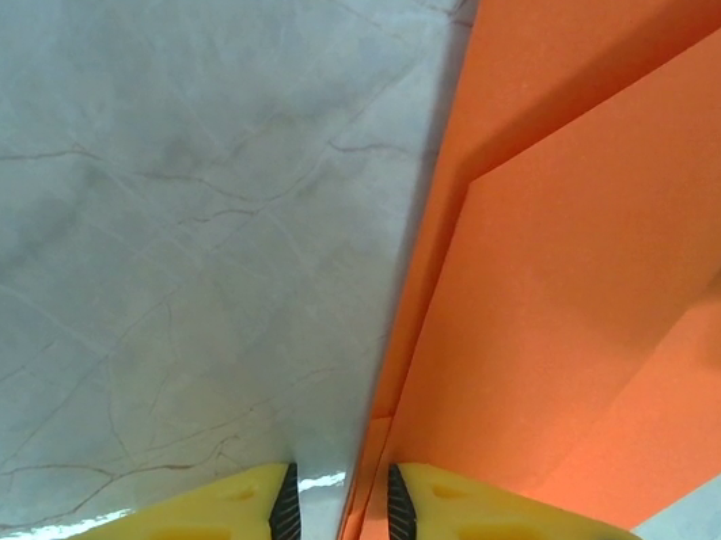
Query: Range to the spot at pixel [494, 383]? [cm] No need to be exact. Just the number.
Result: 9
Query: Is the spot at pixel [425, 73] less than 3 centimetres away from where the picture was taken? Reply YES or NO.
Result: NO
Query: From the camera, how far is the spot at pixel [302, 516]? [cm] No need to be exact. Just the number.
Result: 9
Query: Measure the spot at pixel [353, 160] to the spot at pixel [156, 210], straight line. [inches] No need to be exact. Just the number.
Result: 1
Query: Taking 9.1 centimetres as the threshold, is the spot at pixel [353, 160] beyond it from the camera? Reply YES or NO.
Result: NO
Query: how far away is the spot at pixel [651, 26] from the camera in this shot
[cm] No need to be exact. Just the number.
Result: 7
